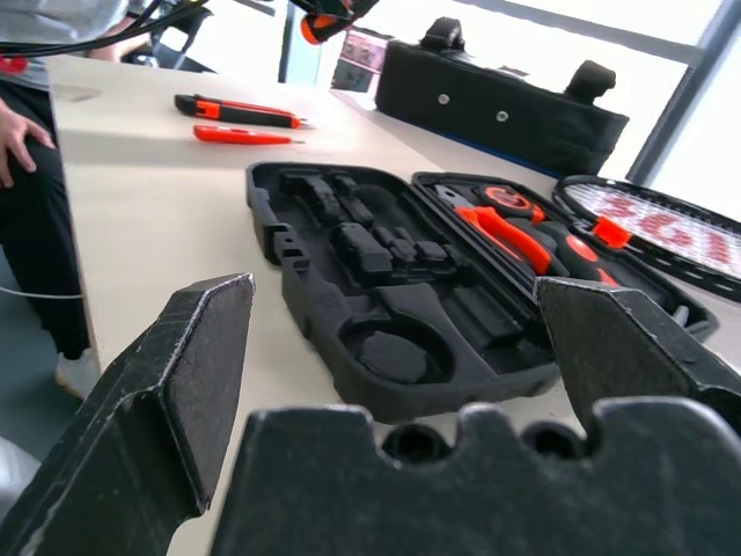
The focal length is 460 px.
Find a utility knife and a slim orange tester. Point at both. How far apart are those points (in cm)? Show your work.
Utility knife: pixel (237, 109), depth ≈ 49.3 cm
Slim orange tester: pixel (244, 136), depth ≈ 45.1 cm
Gap in the image plane ≈ 4.6 cm
Depth gap = 49.3 − 45.1 = 4.2 cm
Total distance = √(gap in the image plane² + depth gap²) = √(4.6² + 4.2²) = 6.2 cm
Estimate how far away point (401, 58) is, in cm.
61.7
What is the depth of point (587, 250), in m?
0.339
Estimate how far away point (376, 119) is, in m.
0.672
